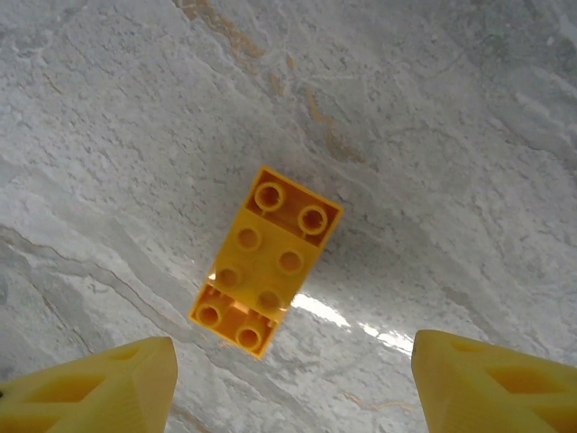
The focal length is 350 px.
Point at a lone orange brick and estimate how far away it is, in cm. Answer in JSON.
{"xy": [266, 262], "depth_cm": 12.1}
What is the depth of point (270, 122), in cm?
13.4
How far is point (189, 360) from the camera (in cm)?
15.4
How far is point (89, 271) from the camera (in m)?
0.154
